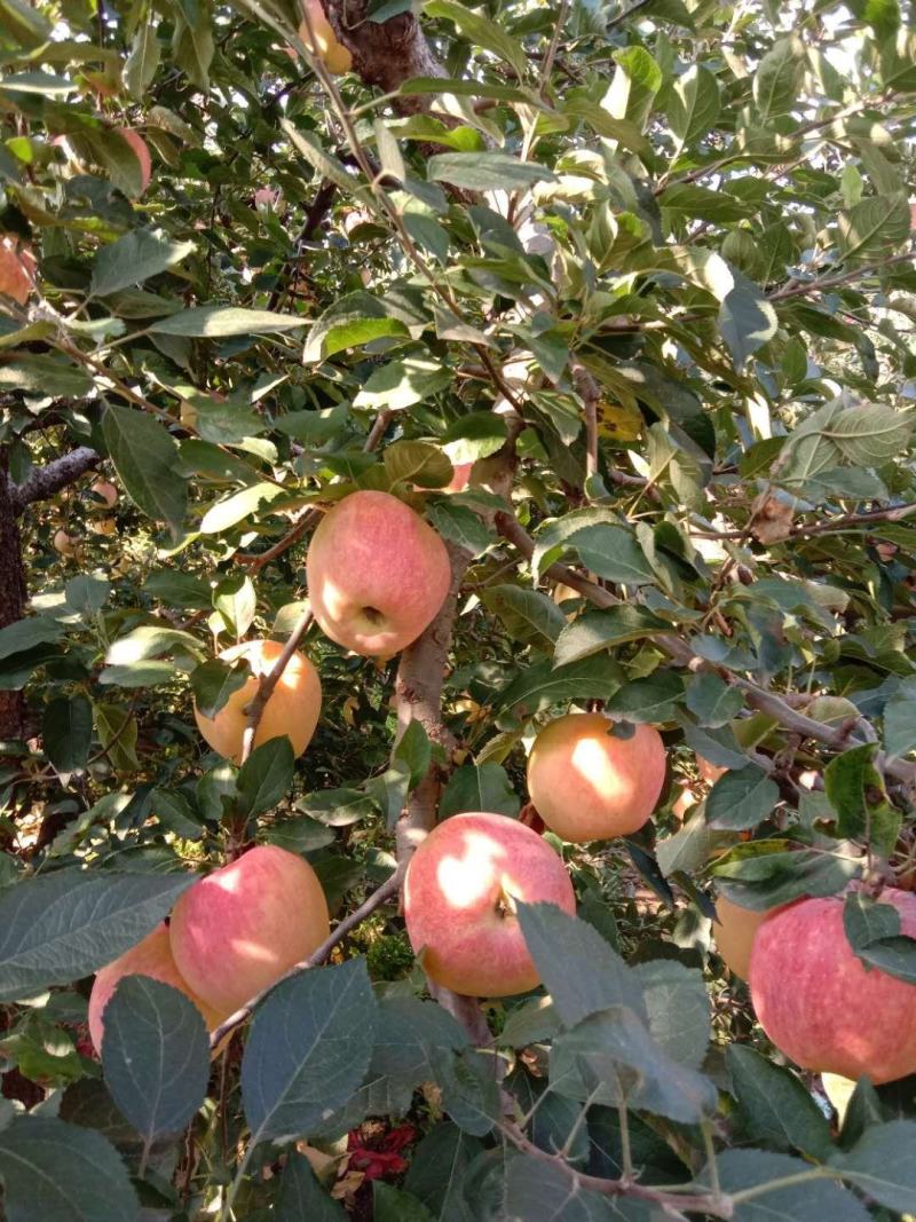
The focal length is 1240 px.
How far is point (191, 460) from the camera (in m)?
0.622
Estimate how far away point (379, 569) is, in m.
0.606
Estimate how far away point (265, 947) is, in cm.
58.8
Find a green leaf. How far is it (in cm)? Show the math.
Pixel: (308, 1049)
Endpoints: (259, 1138), (357, 959)
Apparent size = sqrt((357 - 259)**2 + (1138 - 959)**2) = 204 px
Real size ~ 7.4 cm
Distance from the camera = focal length * real size / apparent size = 1240 * 7.4 / 204 = 45.0 cm
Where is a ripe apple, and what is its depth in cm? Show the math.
Pixel: (480, 900)
Endpoints: (465, 994), (495, 816)
Apparent size = sqrt((495 - 465)**2 + (994 - 816)**2) = 181 px
Real size ~ 8.2 cm
Distance from the camera = focal length * real size / apparent size = 1240 * 8.2 / 181 = 56.2 cm
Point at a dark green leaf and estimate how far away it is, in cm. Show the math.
Pixel: (156, 1056)
Endpoints: (144, 977), (165, 1133)
Apparent size = sqrt((165 - 144)**2 + (1133 - 977)**2) = 157 px
Real size ~ 5.6 cm
Distance from the camera = focal length * real size / apparent size = 1240 * 5.6 / 157 = 44.2 cm
